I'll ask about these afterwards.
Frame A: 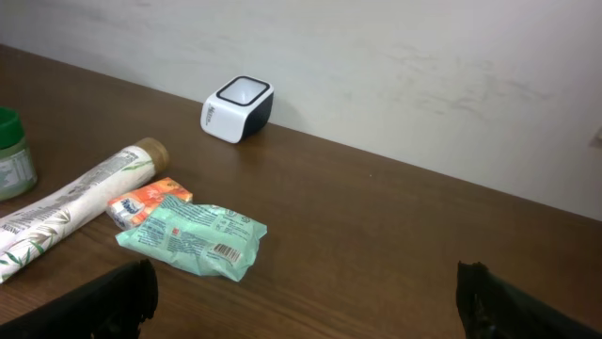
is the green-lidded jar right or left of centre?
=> left
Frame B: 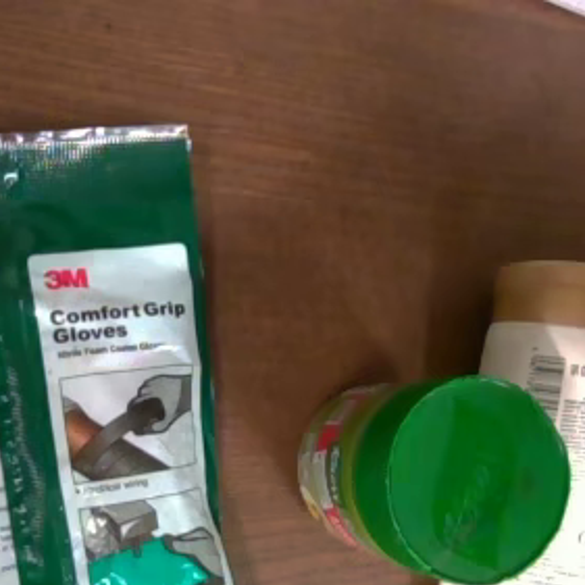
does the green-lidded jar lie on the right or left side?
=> right
